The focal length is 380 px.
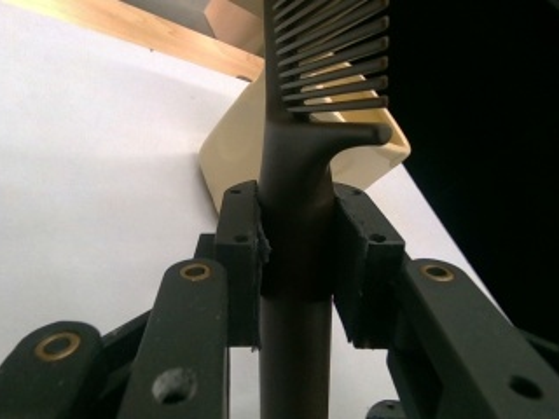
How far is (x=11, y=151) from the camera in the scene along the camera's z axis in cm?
18.8

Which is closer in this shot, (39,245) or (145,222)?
(39,245)

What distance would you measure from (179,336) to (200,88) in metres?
0.321

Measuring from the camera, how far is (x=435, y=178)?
1266 millimetres

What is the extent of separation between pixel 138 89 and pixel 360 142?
0.248 meters

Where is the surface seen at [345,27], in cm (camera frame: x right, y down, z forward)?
(1.4, -4.0, 8.3)

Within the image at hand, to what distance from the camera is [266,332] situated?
103 mm

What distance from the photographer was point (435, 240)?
19.54 inches

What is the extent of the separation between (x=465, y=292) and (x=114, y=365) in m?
0.063

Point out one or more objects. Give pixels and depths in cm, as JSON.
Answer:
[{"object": "comb", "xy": [296, 173], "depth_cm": 9.1}, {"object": "teeth", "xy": [332, 53], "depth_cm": 8.8}]

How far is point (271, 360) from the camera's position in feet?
0.344

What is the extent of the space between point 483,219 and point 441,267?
1.235 m

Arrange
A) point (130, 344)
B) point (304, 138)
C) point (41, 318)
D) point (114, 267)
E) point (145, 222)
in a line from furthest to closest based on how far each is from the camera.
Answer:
point (145, 222)
point (114, 267)
point (41, 318)
point (304, 138)
point (130, 344)

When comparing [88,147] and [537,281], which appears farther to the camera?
[537,281]

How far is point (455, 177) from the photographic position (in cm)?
122.3

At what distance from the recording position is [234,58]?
0.478 meters

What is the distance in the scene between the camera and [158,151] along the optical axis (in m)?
0.262

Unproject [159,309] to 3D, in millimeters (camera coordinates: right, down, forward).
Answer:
(-20, 17, 62)
